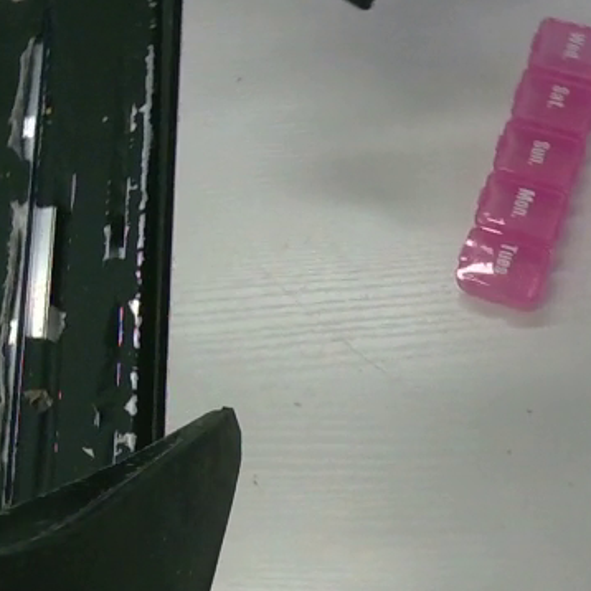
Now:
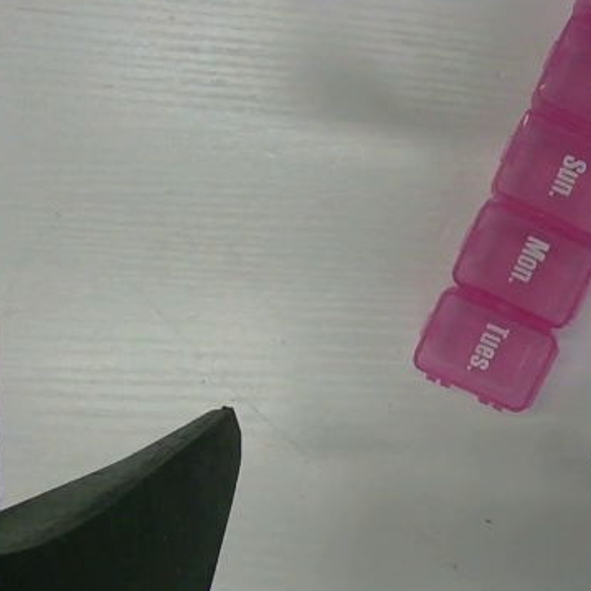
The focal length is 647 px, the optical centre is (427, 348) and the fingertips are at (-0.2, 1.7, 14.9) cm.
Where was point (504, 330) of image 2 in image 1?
[513, 247]
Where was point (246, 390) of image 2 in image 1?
[343, 332]
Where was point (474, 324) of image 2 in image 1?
[493, 246]
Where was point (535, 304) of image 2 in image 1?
[531, 230]
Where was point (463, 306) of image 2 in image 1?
[484, 237]
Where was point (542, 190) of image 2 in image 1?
[524, 162]
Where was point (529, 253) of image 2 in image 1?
[521, 198]
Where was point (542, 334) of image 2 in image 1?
[539, 248]
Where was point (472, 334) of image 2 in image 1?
[493, 253]
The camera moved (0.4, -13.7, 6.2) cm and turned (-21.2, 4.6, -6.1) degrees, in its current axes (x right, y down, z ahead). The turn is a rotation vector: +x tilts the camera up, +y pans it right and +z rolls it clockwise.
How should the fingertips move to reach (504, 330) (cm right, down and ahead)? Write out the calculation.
In image 1: (513, 247)
Lens distortion: small
Corrected for the turn = (513, 247) rotated by (21.2, -4.6, 6.1) degrees = (494, -15)
Shift in y = -15 - 330 = -345 px
Pixels from centre = -15 - 348 = -363 px
Depth = (focal length * move down - pixels from centre * move ahead) / shift = (647 * (-13.7) - (-363) * 6.2) / (-345) = (-8863.9 - (-2250.6)) / (-345) = -6613.3 / (-345) = 19.2 cm
Right of the camera = (x - centre x) * depth / focal length = (504 - 427) * 19.2 / 647 = 2.3 cm
Down from the camera = (y - centre y) * depth / focal length = (330 - 348) * 19.2 / 647 = -0.5 cm
From the fingertips = (right, down, depth) - fingertips = (2.3, -0.5, 19.2) - (-0.2, 1.7, 14.9) = (2.5, -2.2, 4.3) cm
Between the fingers? no
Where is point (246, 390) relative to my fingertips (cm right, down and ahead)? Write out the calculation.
In image 1: (343, 332)
Lens distortion: small
Corrected for the turn = (343, 332) rotated by (21.2, -4.6, 6.1) degrees = (295, 63)
Shift in y = 63 - 390 = -327 px
Pixels from centre = 63 - 348 = -285 px
Depth = (focal length * move down - pixels from centre * move ahead) / shift = (647 * (-13.7) - (-285) * 6.2) / (-327) = (-8863.9 - (-1767)) / (-327) = -7096.9 / (-327) = 21.7 cm
Right of the camera = (x - centre x) * depth / focal length = (246 - 427) * 21.7 / 647 = -6.1 cm
Down from the camera = (y - centre y) * depth / focal length = (390 - 348) * 21.7 / 647 = 1.4 cm
From the fingertips = (right, down, depth) - fingertips = (-6.1, 1.4, 21.7) - (-0.2, 1.7, 14.9) = (-5.9, -0.3, 6.8) cm
Between the fingers? no
